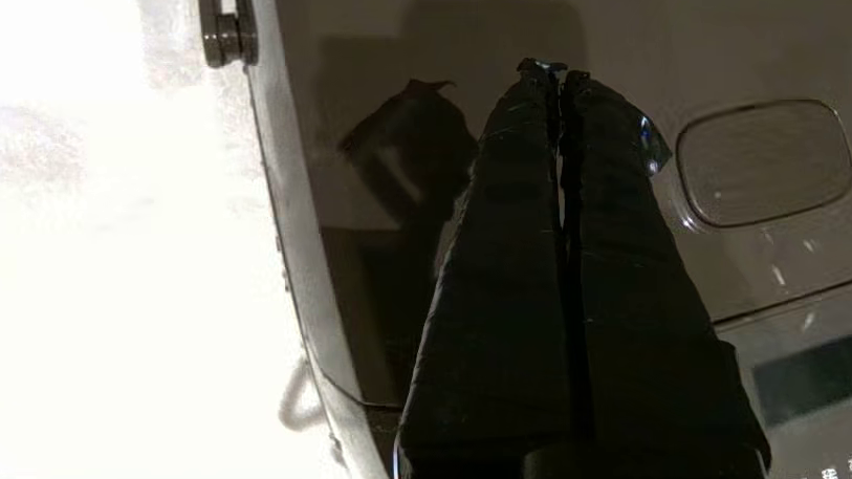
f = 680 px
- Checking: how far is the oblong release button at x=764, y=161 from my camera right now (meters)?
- 0.184 meters.
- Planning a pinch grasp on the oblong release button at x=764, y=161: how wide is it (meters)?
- 0.031 meters.
